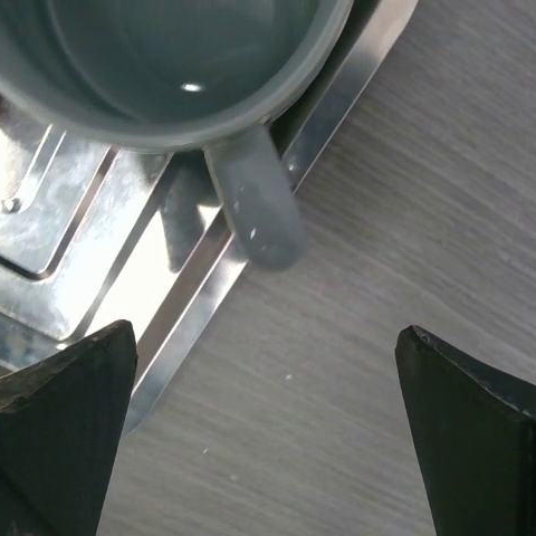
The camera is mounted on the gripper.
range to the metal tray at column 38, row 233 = 19.6 cm.
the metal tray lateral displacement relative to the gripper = 9.3 cm left.
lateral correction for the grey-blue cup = 4.0 cm left.
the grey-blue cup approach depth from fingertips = 8.8 cm.
